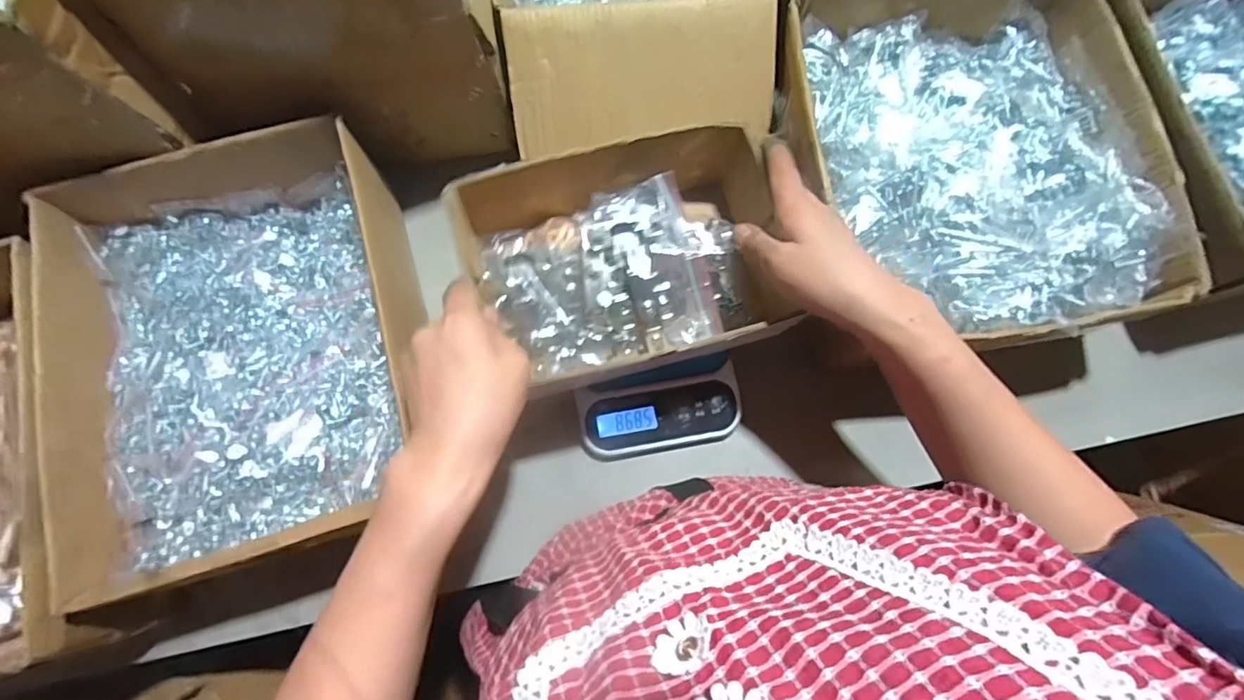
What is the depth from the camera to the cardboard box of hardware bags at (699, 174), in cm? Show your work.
Opposite edges: (464, 276), (773, 200)
Actual size across the line of sight ≈ 26.1 cm
Apparent size = √((773 - 464)² + (276 - 200)²) = 318 px
Focal length ≈ 540 px
Depth = focal length × actual size / apparent size = 540 × 26.1 / 318 = 44.3 cm
